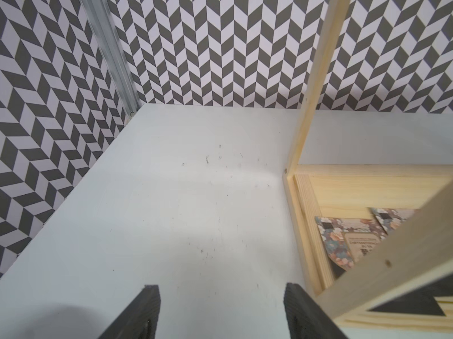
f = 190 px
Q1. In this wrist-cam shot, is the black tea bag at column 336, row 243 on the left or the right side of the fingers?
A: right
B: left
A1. A

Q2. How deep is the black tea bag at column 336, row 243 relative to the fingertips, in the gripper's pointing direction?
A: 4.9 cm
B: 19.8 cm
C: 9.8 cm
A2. C

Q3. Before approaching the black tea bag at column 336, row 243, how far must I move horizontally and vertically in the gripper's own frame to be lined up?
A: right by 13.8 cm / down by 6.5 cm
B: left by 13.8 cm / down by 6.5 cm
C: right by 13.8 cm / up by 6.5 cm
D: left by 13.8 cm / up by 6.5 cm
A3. A

